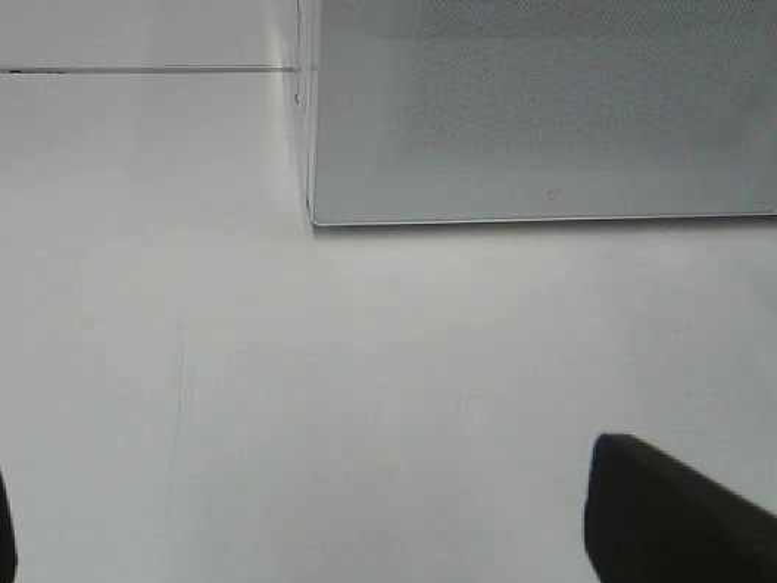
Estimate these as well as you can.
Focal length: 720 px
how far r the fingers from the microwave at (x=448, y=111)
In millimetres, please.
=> 404
